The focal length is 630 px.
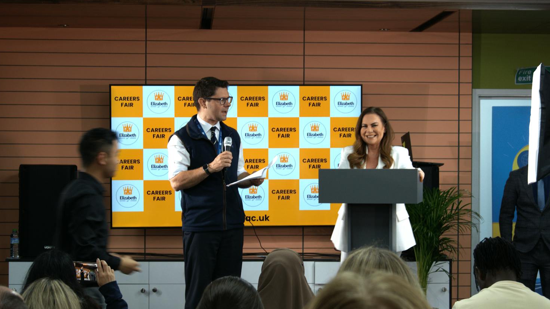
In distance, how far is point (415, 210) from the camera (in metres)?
5.16

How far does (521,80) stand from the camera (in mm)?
6289

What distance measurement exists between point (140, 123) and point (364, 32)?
2.27 metres

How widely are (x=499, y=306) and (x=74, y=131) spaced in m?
4.52

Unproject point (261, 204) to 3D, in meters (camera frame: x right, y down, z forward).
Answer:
(-0.12, 0.45, 5.75)

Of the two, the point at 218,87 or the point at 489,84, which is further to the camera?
the point at 489,84

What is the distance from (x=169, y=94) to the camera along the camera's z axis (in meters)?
5.72

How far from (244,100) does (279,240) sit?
1.33 meters

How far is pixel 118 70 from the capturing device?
5.92 m

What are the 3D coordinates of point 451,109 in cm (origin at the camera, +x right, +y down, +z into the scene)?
(170, -43, 609)

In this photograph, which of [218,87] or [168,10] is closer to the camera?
[218,87]

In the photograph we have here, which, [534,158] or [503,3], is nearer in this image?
[534,158]

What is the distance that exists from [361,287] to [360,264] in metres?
1.12

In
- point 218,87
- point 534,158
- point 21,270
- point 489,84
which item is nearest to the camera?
point 534,158

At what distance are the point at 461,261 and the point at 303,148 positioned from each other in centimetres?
189

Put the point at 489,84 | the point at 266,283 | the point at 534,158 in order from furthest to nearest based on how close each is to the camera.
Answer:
the point at 489,84
the point at 266,283
the point at 534,158

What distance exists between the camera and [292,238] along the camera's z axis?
19.4ft

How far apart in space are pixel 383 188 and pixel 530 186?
9.25 feet

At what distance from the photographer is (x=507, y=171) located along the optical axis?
20.6 ft

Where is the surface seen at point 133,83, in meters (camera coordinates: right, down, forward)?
(-1.30, -0.66, 5.90)

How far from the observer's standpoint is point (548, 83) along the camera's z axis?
241cm

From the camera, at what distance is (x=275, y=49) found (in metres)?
6.03

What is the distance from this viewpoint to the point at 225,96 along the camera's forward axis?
12.5 ft
